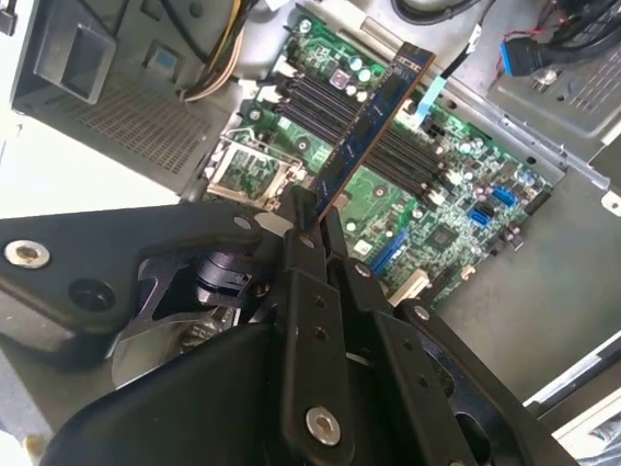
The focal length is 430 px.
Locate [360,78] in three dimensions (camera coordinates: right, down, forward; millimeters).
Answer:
(36, -110, 307)

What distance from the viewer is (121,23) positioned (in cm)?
30.5

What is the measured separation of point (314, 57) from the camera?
308 millimetres

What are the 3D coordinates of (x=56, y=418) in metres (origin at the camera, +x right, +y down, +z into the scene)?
(-0.036, 0.026, 0.059)

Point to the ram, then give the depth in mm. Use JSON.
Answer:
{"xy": [376, 129], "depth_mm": 137}

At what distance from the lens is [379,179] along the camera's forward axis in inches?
14.01

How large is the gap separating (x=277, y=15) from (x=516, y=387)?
0.311 meters

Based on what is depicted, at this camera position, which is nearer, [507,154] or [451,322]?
[507,154]

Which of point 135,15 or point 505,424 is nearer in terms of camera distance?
point 505,424

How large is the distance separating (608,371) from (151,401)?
27.0 cm

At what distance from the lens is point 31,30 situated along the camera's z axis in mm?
162

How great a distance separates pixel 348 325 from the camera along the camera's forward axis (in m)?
0.104

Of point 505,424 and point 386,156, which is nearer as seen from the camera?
point 505,424

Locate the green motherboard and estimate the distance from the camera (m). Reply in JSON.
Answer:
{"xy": [460, 201], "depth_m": 0.366}

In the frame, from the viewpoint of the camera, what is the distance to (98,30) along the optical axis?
0.171 m

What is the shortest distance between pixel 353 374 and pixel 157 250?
1.83 inches

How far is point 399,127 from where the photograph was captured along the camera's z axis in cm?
33.3

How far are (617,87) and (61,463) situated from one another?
0.265 metres

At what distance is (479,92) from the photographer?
0.336 m
